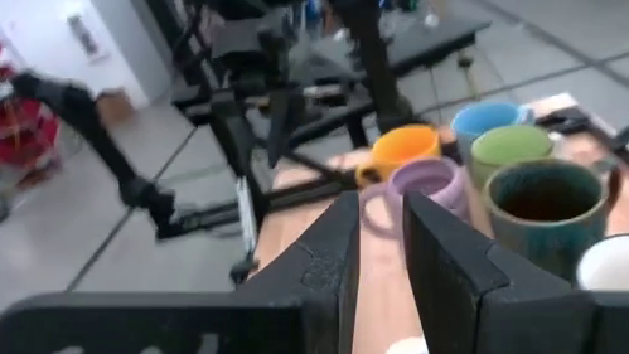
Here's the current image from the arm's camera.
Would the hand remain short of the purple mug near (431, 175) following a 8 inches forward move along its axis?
yes
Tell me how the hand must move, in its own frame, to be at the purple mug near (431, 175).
right: 88 millimetres, down: 151 millimetres, forward: 328 millimetres
